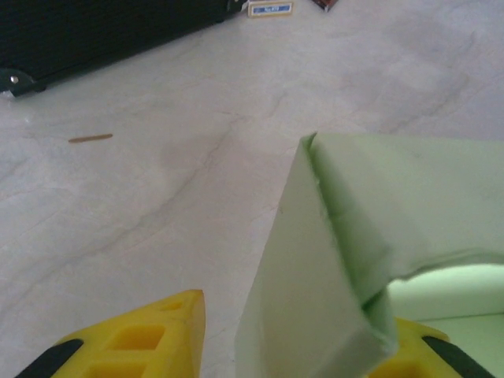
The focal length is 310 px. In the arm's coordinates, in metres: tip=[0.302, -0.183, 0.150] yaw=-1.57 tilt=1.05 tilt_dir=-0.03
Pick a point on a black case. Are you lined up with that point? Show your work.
Black case: pixel (53, 39)
Going straight down, the gripper lands at: (240, 354)
Gap right in the picture ~ -0.175 m
Gap up in the picture ~ 0.250 m
Picture right, in the arm's axes = (cos(yaw), sin(yaw)) = (cos(-1.57), sin(-1.57)) = (0.001, -1.000)
Picture up, in the arm's axes = (-sin(yaw), cos(yaw)) = (1.000, 0.001)
Move = gap right * picture right + gap up * picture up = -0.175 * (0.001, -1.000) + 0.250 * (1.000, 0.001) = (0.250, 0.175) m
New position = tip + move = (0.302, -0.183) + (0.250, 0.175) = (0.552, -0.008) m
Distance to move = sqrt(0.250**2 + 0.175**2) = 0.305 m
Lined up (within 0.02 m)? 0.305 >= 0.02, so no
